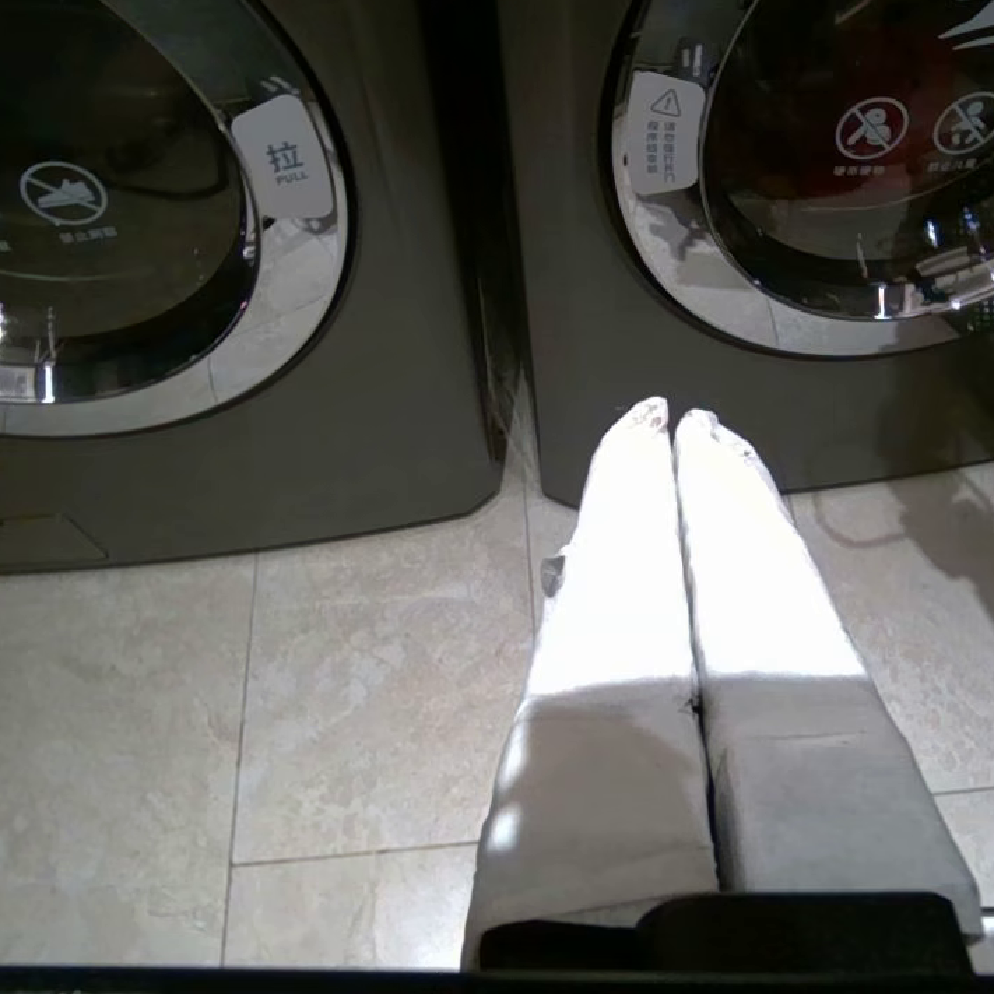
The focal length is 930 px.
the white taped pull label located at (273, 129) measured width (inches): 2.2
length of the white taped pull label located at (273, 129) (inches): 3.6
